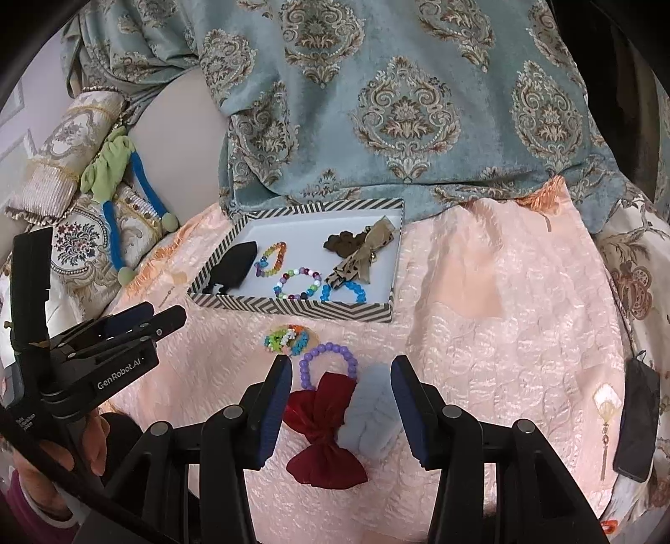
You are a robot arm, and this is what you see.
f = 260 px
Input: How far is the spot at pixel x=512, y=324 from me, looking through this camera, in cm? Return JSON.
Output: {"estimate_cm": 23.8}
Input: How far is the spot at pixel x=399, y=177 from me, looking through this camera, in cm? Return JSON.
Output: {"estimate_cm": 44.5}
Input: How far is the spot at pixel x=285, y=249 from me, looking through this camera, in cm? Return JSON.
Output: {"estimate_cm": 43.6}
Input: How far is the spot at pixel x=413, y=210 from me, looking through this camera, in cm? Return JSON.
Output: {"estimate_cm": 42.5}
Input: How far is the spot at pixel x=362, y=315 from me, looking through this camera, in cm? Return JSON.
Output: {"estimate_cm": 29.3}
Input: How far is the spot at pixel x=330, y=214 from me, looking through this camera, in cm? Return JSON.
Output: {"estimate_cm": 46.1}
